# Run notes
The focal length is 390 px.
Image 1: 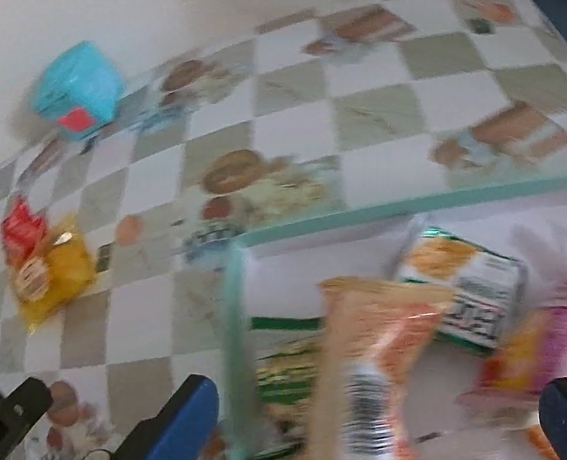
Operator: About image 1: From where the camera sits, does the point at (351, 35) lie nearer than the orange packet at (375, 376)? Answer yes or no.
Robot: no
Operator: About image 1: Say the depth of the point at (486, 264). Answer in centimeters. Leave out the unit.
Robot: 17.3
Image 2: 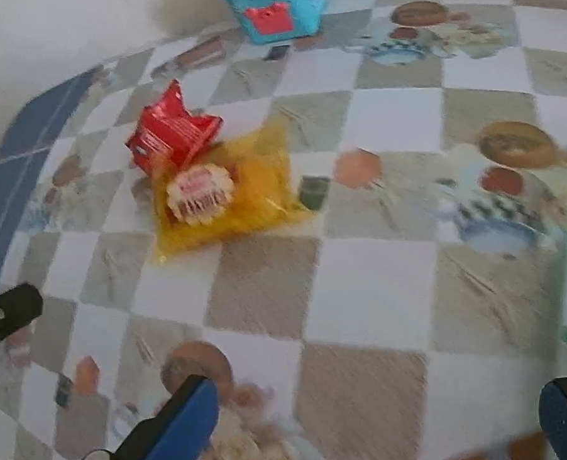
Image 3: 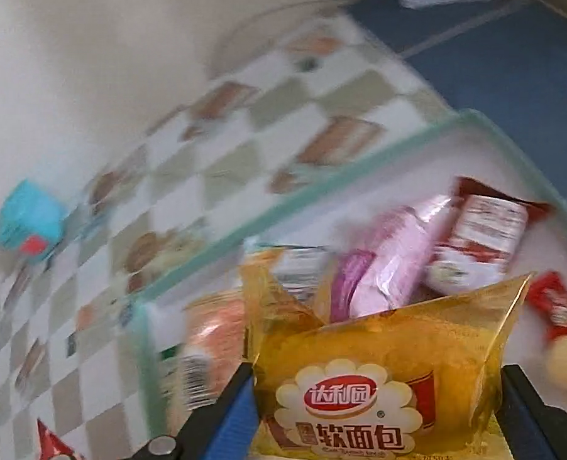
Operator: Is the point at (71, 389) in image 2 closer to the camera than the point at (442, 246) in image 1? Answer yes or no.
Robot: no
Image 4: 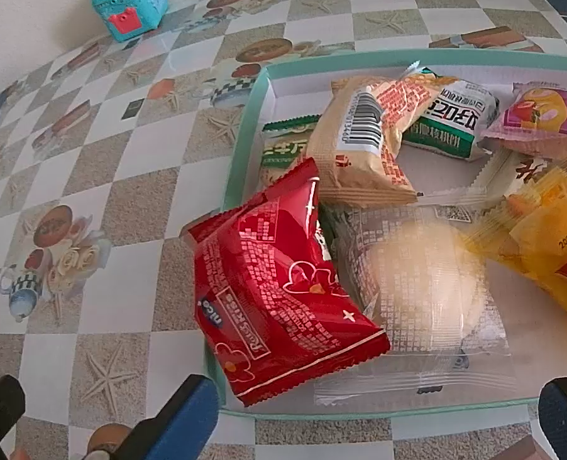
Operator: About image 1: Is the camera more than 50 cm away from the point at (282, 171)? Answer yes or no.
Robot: no
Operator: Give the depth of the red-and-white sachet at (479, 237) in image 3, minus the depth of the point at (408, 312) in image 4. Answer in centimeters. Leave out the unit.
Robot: 5.3
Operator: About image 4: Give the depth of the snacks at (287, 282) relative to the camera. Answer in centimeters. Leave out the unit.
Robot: 14.0
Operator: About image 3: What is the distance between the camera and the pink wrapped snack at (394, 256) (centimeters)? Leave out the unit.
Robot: 17.8
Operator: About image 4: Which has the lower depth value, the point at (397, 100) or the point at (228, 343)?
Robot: point at (228, 343)
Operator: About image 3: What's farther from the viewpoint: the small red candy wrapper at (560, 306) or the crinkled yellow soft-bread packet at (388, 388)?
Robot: small red candy wrapper
